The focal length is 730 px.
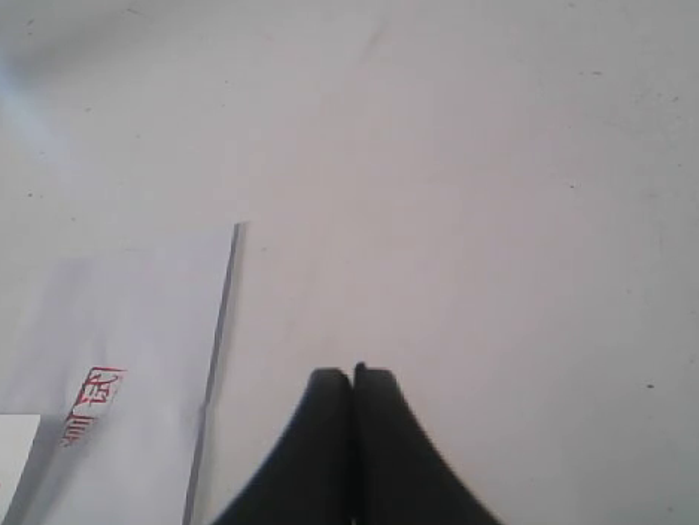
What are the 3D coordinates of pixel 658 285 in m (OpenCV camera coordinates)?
(0.109, 0.008, 0.262)

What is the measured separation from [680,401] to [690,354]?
0.018m

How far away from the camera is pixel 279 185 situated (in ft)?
1.202

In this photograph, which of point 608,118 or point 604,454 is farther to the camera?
point 608,118

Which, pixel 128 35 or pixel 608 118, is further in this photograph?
pixel 128 35

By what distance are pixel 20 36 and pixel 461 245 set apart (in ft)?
1.551

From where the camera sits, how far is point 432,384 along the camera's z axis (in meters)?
0.265

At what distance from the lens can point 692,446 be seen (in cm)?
22.4

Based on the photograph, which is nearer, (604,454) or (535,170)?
(604,454)

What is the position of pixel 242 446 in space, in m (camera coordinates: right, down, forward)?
(-0.040, 0.068, 0.274)

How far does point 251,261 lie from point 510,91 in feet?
0.495

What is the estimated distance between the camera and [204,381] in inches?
11.80

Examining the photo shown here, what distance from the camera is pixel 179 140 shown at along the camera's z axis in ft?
1.387

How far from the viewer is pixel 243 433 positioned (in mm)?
278

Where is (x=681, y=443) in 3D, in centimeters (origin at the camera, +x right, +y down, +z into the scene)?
(9.9, 5.4, 22.5)

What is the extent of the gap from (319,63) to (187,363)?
0.677 feet

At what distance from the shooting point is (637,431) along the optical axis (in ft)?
0.759

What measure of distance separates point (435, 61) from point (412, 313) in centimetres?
16.8

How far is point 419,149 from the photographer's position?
35.0 cm

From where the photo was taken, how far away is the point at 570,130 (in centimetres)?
32.7

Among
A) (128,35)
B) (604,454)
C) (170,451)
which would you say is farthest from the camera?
(128,35)

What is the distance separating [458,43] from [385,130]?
2.88 inches

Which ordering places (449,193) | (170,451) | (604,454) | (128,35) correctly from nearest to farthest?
1. (604,454)
2. (170,451)
3. (449,193)
4. (128,35)
